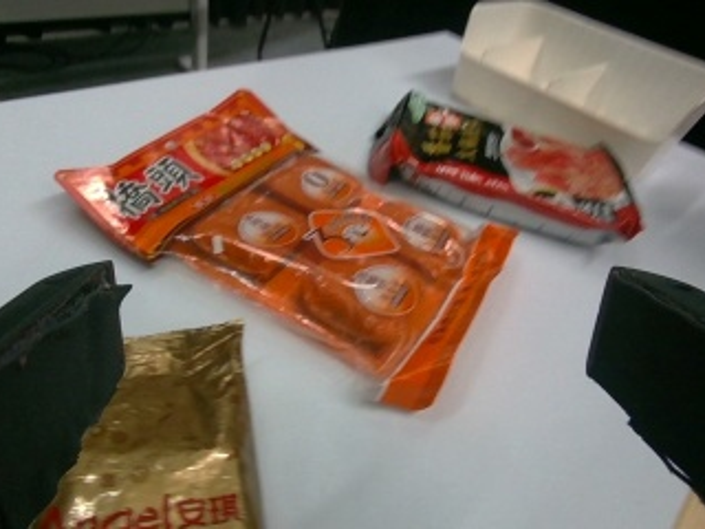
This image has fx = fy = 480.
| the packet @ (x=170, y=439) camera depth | 178mm |
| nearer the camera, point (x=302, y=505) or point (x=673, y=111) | point (x=302, y=505) |
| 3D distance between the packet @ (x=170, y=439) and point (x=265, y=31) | 2195mm |
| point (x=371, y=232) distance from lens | 304mm |
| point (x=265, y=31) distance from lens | 2061mm |
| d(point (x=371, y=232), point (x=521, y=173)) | 169mm |
